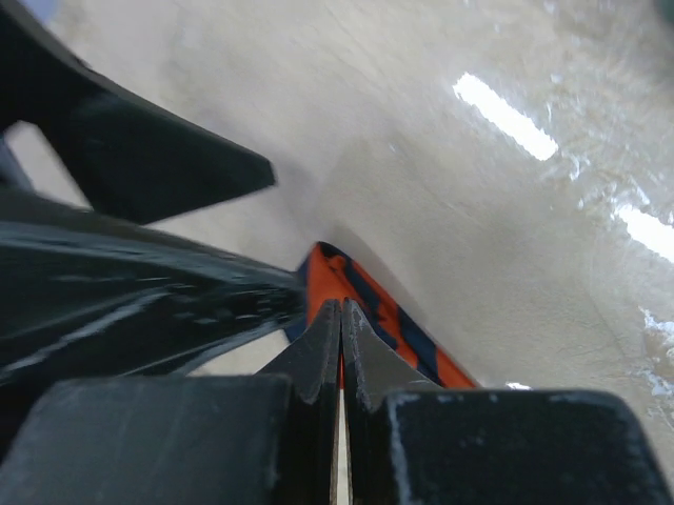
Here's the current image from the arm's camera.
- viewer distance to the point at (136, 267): 8.8 centimetres.
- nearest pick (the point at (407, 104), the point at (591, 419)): The point at (591, 419).
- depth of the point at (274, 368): 8.4 centimetres.
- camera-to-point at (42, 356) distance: 9.1 centimetres.
